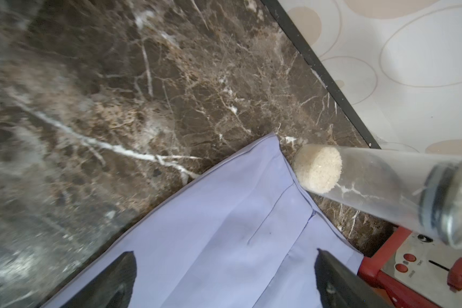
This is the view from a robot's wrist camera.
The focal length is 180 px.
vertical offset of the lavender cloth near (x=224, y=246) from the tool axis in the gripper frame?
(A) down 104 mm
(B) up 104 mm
(A)
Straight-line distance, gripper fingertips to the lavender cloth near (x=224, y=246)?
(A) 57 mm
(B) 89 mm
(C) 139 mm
(C)
